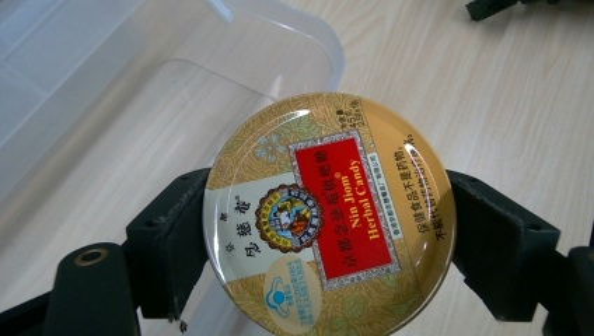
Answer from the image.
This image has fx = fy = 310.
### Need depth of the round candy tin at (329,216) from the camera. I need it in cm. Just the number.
8.0

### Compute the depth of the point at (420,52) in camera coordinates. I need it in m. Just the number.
0.308

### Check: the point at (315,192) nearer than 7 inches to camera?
yes

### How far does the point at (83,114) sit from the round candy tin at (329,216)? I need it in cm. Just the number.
28.6

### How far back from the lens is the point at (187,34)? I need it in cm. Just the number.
30.7

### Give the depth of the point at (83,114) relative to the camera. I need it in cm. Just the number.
27.3

